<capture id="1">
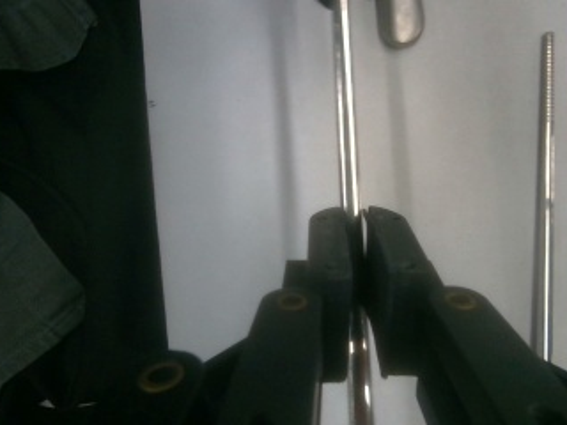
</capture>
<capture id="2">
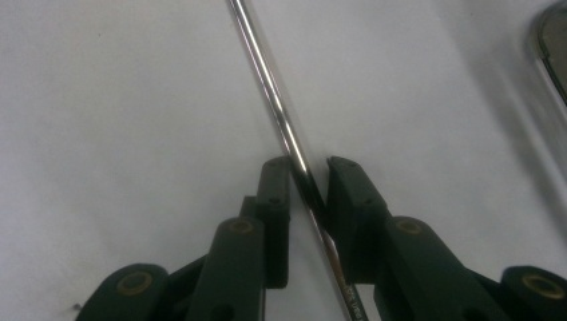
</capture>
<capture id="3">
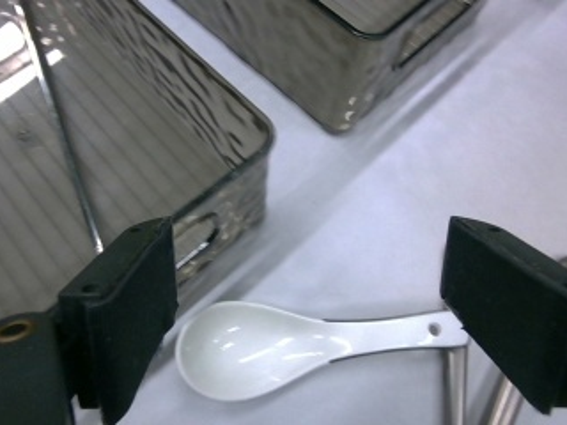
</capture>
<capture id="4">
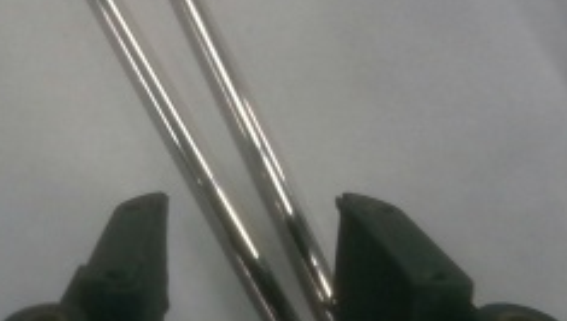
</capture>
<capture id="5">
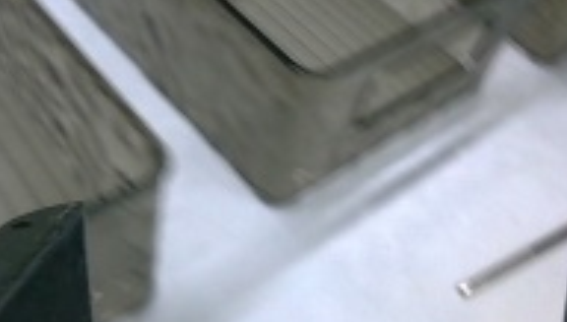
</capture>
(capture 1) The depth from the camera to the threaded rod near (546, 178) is 160 mm.
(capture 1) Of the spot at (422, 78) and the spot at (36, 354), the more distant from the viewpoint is the spot at (36, 354).
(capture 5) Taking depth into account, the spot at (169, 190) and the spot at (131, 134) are 80 mm apart.
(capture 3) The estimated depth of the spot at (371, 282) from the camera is 198 mm.
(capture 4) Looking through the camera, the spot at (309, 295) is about 131 mm away.
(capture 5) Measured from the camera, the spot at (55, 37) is 206 mm away.
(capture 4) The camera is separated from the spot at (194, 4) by 136 mm.
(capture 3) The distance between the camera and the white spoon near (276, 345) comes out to 181 mm.
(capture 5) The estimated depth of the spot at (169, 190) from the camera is 267 mm.
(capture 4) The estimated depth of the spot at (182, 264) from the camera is 127 mm.
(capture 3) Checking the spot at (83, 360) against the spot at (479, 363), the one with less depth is the spot at (83, 360).
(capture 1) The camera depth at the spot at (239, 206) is 164 mm.
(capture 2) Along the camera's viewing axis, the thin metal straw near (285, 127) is 108 mm out.
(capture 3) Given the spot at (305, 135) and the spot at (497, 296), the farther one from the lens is the spot at (305, 135).
